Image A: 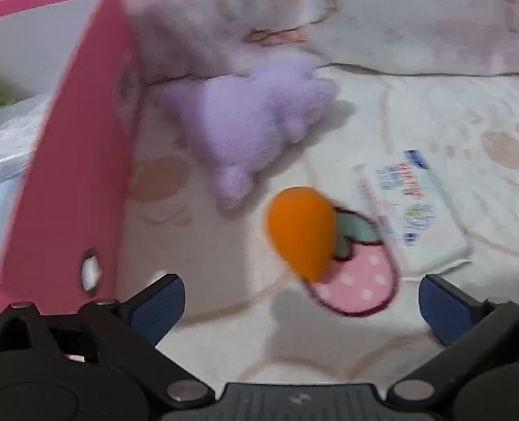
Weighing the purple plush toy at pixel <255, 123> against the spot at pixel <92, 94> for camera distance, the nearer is the spot at pixel <92, 94>.
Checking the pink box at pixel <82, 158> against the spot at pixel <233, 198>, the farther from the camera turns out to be the spot at pixel <233, 198>.
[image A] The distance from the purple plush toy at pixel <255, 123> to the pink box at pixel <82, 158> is 106 mm.
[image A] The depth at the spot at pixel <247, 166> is 237 mm.
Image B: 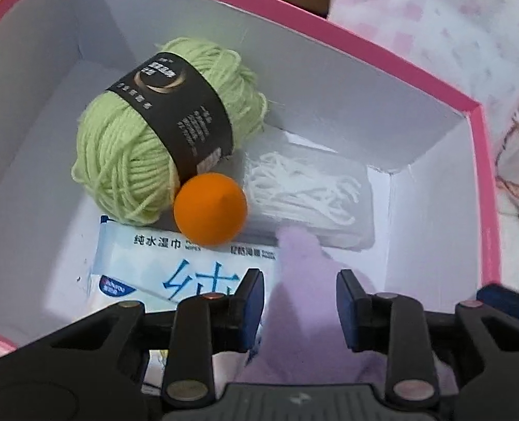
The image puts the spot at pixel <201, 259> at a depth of 217 mm.
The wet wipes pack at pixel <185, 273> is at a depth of 213 mm.
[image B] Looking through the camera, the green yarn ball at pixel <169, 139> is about 189 mm away.
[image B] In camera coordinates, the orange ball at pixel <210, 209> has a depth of 196 mm.
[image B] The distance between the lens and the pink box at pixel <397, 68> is 212 mm.
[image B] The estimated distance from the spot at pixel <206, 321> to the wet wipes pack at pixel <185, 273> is 126 mm.
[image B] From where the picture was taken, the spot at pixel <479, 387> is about 55 mm away.
